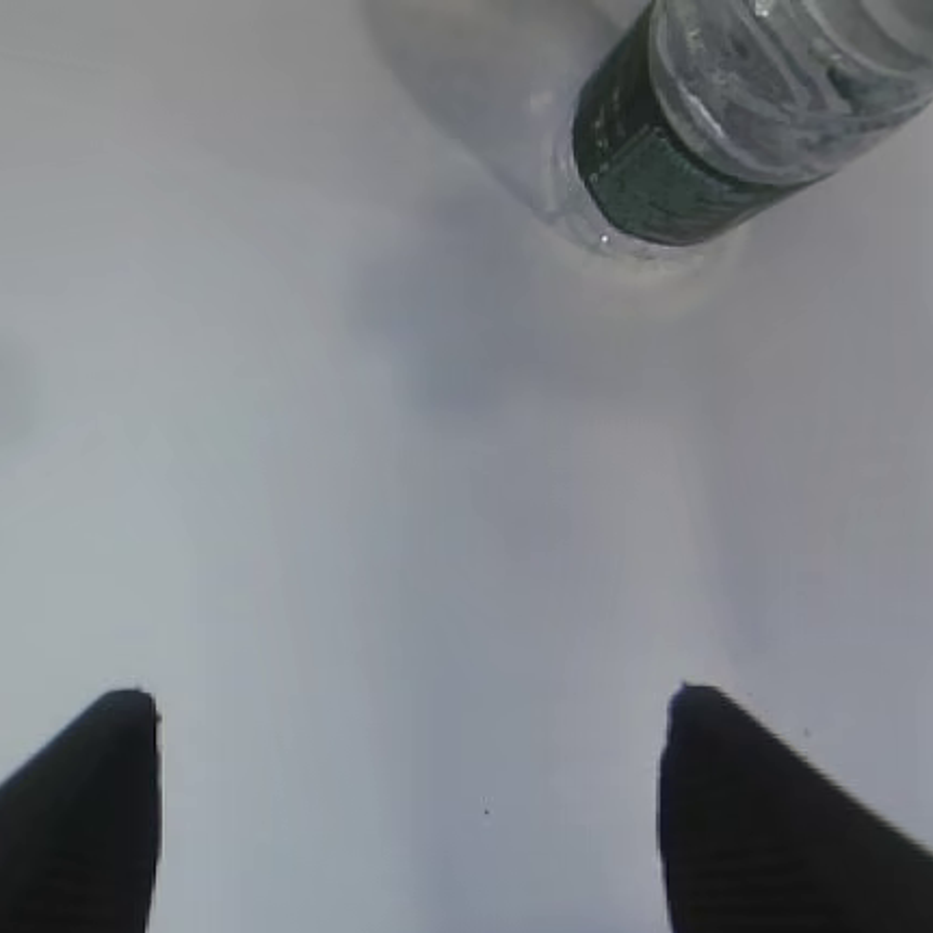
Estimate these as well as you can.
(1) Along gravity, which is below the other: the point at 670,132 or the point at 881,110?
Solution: The point at 670,132
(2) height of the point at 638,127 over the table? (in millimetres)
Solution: 68 mm
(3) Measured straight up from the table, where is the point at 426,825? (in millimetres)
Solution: 0 mm
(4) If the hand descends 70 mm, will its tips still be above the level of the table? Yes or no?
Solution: Yes
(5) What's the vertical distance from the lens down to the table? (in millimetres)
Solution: 295 mm
